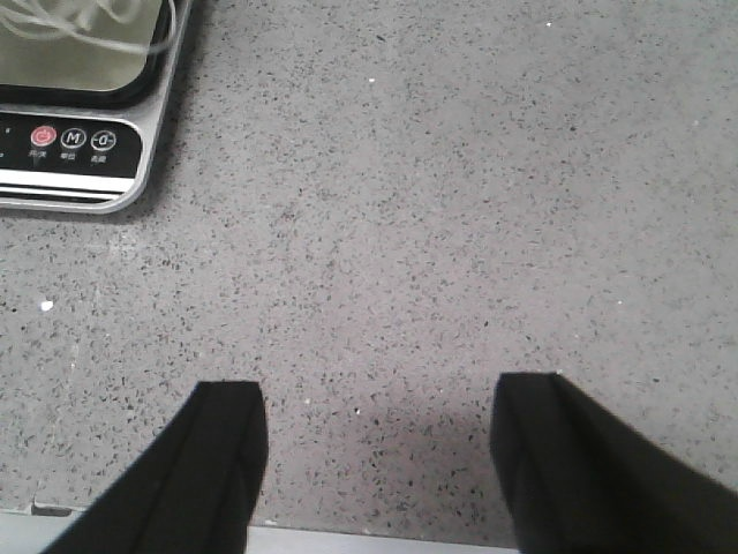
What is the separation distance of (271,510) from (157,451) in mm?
172

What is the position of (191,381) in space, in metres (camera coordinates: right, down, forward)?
(-0.079, 0.054, 0.260)

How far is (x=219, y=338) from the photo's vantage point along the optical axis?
0.883 ft

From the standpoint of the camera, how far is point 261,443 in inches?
4.13

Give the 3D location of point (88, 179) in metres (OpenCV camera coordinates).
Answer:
(-0.134, -0.041, 0.276)

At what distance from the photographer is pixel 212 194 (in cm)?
30.2

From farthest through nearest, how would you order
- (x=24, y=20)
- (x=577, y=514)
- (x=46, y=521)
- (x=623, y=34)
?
(x=623, y=34), (x=24, y=20), (x=46, y=521), (x=577, y=514)

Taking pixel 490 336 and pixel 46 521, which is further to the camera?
pixel 490 336

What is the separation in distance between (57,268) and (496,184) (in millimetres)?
231

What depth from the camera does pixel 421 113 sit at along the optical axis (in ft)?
1.097

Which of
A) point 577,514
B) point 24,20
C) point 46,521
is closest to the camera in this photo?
point 577,514

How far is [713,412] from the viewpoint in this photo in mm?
269

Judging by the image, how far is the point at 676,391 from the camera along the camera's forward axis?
0.272 metres

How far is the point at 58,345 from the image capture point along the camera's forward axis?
0.863 feet

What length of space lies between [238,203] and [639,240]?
0.215 m

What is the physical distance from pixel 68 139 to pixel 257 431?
0.241 m

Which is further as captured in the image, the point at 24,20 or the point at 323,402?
the point at 24,20

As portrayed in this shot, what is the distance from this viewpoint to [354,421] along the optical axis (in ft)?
0.843

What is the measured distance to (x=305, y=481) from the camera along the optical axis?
0.805 ft

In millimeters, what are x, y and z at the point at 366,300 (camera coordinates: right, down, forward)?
(0, 18, 282)

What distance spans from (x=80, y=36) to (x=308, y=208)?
0.146 m

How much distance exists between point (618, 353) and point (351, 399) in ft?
0.434

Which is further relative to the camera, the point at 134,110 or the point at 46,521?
the point at 134,110
